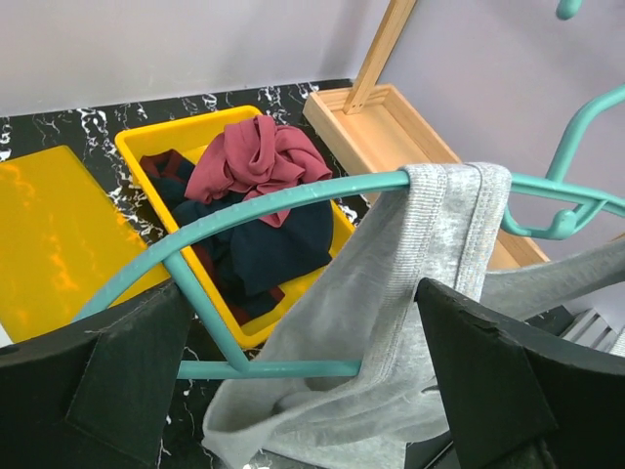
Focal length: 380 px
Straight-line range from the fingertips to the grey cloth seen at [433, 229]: 5 cm.
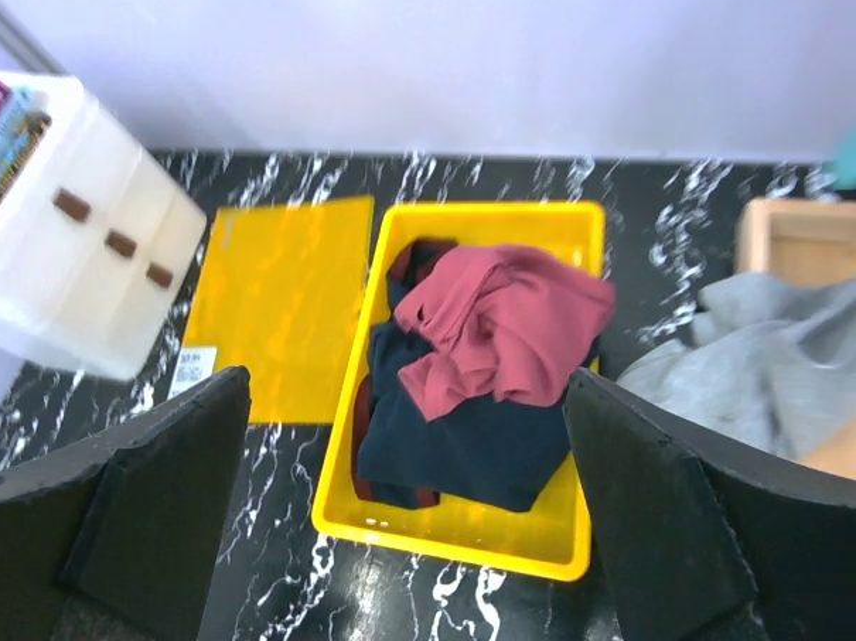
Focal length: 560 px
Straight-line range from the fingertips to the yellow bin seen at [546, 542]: 43 cm.
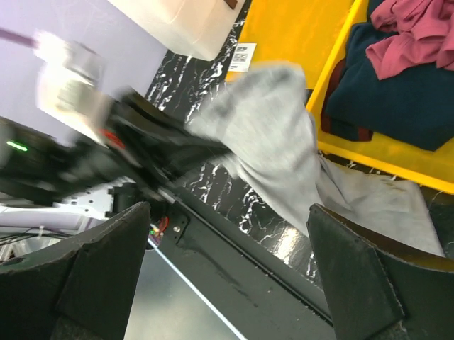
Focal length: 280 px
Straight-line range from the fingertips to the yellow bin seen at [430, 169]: 39 cm.
